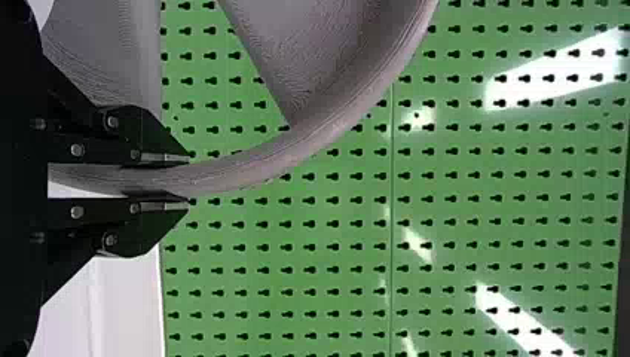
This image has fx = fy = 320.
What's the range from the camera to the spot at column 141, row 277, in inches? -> 24.8 inches
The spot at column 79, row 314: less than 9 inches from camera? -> no
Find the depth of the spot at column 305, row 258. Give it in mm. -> 683 millimetres
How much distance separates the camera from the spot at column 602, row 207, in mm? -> 673 millimetres
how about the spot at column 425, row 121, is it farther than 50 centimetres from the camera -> yes
